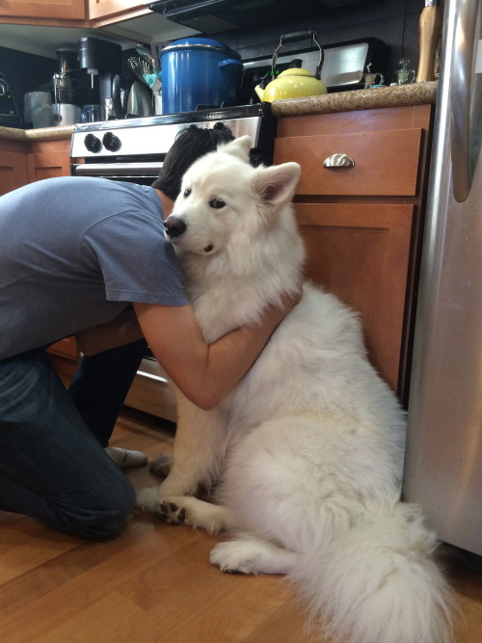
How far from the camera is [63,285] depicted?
53.5 inches

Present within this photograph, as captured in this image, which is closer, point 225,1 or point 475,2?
point 475,2

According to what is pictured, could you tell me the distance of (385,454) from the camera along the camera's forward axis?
4.52 ft

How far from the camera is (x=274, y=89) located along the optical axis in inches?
80.4

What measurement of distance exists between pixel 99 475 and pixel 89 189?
77 cm

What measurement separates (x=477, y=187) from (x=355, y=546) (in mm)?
836

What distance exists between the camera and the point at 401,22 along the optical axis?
2363 millimetres

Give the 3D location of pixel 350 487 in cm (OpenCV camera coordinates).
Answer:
(27, 41, 128)

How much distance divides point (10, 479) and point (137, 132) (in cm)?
144

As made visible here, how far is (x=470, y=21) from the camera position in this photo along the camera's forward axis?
41.8 inches

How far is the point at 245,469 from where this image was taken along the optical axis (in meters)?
1.40

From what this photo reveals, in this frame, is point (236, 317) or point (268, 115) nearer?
point (236, 317)

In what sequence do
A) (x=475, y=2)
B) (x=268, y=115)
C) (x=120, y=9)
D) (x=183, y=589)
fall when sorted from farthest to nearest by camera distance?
(x=120, y=9) > (x=268, y=115) > (x=183, y=589) > (x=475, y=2)

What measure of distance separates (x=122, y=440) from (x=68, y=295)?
92 cm

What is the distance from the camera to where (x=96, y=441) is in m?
1.53

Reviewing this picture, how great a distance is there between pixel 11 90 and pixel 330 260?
9.60 ft

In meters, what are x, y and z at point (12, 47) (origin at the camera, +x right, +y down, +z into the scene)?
(-1.59, -1.90, 3.62)

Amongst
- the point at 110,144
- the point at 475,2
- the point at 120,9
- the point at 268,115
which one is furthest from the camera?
the point at 120,9

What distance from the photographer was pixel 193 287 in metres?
1.49

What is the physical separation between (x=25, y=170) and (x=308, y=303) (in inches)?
81.2

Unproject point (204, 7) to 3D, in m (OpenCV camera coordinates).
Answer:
(-0.18, -1.55, 2.57)

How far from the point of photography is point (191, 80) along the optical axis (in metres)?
2.36

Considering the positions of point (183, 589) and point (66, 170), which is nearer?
point (183, 589)
